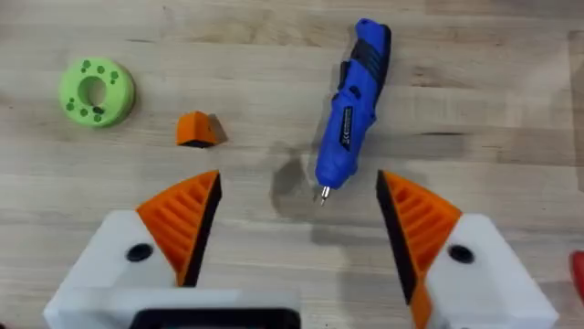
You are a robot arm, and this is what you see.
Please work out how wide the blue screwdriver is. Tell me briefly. The blue screwdriver: about 5.3 centimetres.
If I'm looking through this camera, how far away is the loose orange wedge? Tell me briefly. It's about 36.3 centimetres away.
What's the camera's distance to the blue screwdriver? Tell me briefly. That's 38.6 centimetres.
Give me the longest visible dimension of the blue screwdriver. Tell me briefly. 20.1 centimetres end to end.
